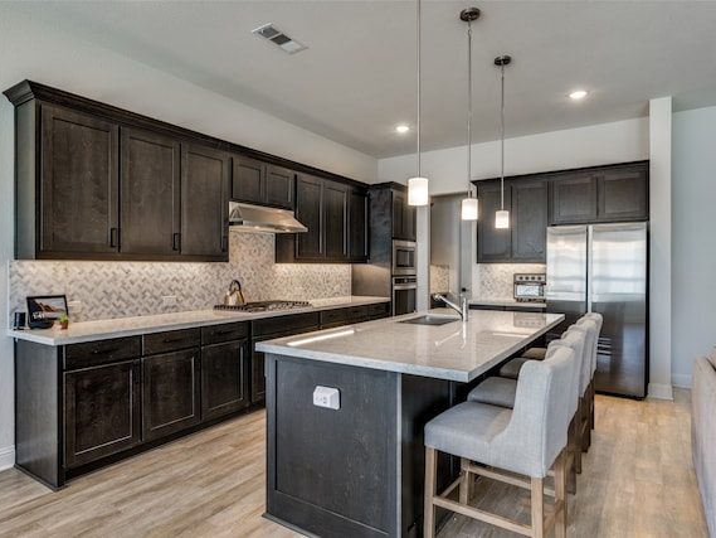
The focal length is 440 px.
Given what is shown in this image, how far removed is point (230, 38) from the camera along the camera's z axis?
10.7 ft

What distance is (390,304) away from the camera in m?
5.80

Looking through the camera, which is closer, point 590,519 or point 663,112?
point 590,519

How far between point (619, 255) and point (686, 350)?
1.53 metres

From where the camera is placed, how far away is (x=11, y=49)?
2887 millimetres

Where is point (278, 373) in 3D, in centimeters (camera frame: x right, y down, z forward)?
(-41, 54, 227)

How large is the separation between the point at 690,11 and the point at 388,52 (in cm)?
205

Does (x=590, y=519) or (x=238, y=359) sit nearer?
(x=590, y=519)

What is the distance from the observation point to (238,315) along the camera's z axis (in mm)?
3720

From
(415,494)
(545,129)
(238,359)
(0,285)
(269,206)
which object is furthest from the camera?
(545,129)

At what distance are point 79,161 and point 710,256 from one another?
6024mm

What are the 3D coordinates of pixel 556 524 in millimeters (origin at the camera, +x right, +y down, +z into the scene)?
(926, 1190, 2054)

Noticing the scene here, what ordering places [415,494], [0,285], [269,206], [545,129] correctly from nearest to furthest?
1. [415,494]
2. [0,285]
3. [269,206]
4. [545,129]

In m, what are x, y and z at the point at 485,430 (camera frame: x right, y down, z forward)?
(0.55, 0.70, 1.92)

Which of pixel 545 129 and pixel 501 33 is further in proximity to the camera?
pixel 545 129

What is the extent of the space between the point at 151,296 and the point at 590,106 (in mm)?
4718

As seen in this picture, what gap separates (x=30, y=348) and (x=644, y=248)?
5251 millimetres

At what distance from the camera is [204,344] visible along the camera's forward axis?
3.44 metres

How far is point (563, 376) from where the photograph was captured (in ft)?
6.10

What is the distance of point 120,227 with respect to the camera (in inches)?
124

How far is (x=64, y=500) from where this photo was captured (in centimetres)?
247

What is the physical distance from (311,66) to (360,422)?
9.79 feet

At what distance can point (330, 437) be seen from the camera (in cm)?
209
